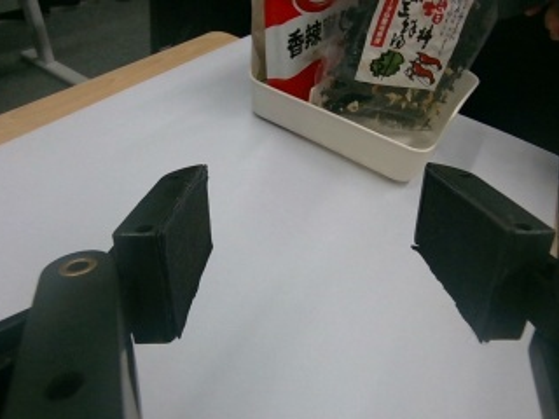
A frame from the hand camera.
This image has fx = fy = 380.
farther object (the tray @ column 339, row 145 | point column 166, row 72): Point column 166, row 72.
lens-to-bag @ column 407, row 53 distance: 38.1 cm.
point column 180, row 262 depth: 8.5 cm.
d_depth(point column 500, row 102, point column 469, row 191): 54.4 cm.
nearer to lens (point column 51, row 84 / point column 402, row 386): Point column 402, row 386.
